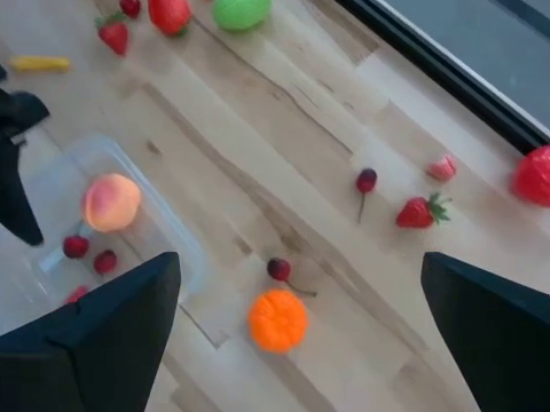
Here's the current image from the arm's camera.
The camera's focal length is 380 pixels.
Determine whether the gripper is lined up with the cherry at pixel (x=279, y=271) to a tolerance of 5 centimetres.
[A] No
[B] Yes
A
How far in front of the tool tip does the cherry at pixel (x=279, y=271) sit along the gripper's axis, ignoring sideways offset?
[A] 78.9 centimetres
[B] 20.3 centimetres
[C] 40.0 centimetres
B
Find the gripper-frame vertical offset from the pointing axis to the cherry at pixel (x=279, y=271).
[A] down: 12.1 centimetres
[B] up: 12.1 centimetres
A
